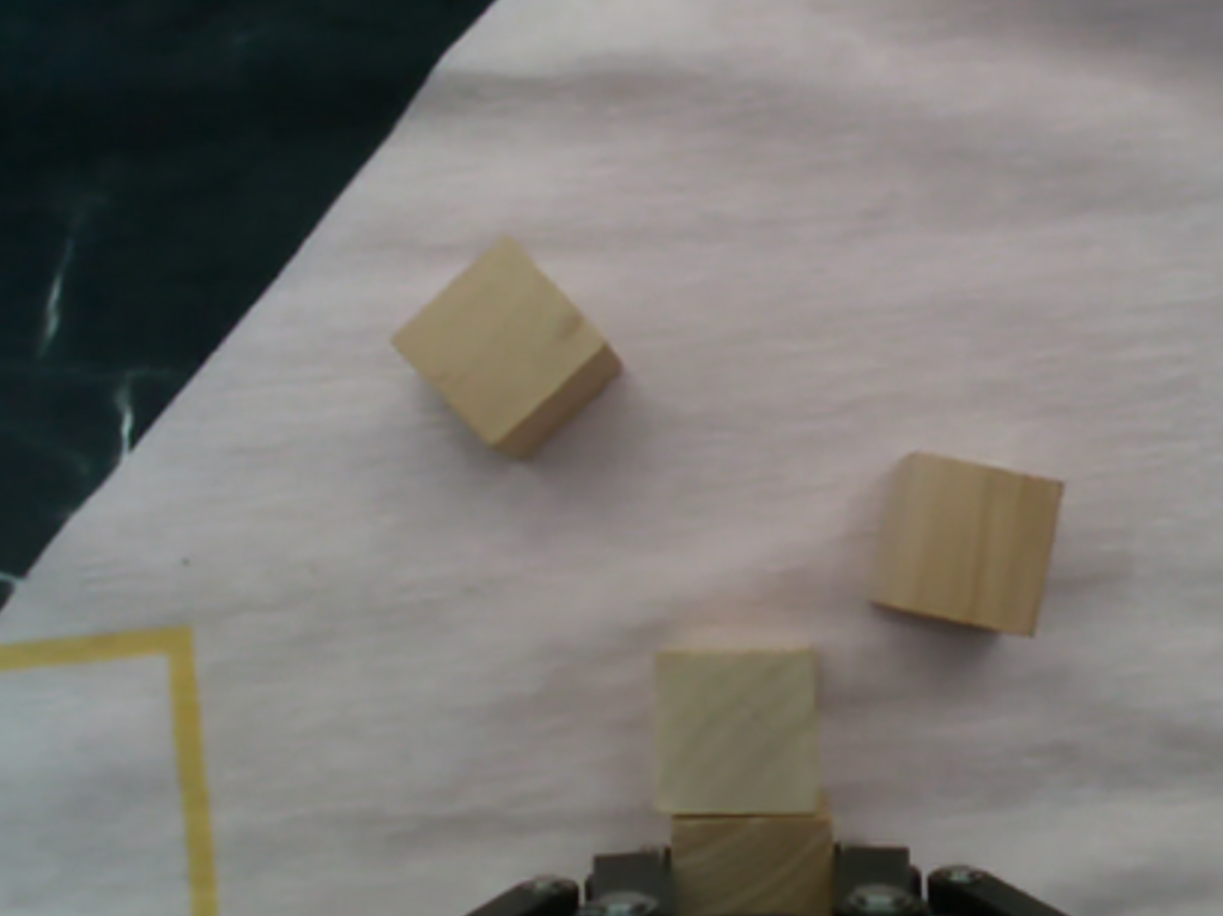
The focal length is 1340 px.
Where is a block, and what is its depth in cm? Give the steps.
Pixel: (499, 341)
Endpoints: (447, 285), (571, 419)
Size in the image = √((571 - 447)² + (419 - 285)²) = 183 px
Actual size ≈ 3.6 cm
Distance = focal length · actual size / size in the image = 1340 · 3.6 / 183 = 26.4 cm
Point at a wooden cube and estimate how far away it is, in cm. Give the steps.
Pixel: (738, 699)
Endpoints: (738, 651), (738, 813)
Size in the image = 813 - 651 = 162 px
Actual size ≈ 3.0 cm
Distance = focal length · actual size / size in the image = 1340 · 3.0 / 162 = 24.8 cm
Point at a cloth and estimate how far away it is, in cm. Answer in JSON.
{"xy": [1096, 228], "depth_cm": 28.4}
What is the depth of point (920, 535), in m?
0.253
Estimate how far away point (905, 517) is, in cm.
25.4
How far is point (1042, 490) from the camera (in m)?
0.252
